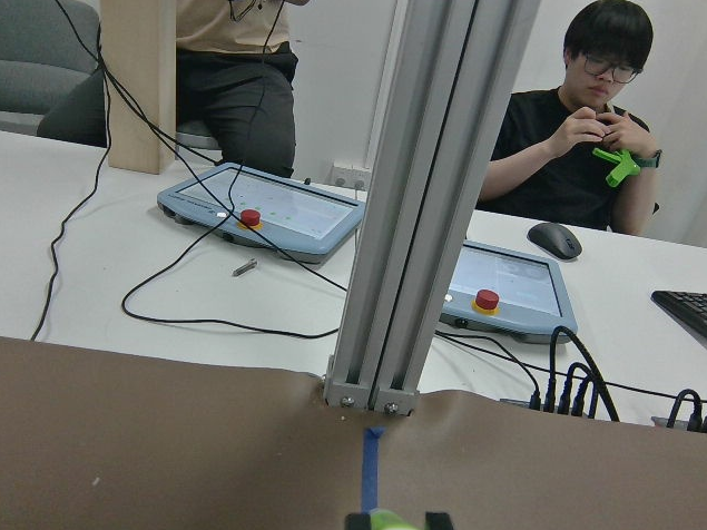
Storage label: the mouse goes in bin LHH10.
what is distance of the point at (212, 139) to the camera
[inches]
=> 51.4 inches
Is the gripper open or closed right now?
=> It looks open, with its two dark tips apart at the bottom edge.
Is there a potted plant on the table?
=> No, there isn't.
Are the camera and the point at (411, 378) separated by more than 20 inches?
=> no
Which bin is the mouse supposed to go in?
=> Bin LHH10
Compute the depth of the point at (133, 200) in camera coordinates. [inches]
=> 33.3 inches
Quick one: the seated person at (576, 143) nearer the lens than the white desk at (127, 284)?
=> no
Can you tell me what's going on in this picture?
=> Two people are at a white table with two blue-framed control tablets, cables and a computer mouse, behind a metal post and a brown-covered surface, and the one in glasses is handling a bright green object.
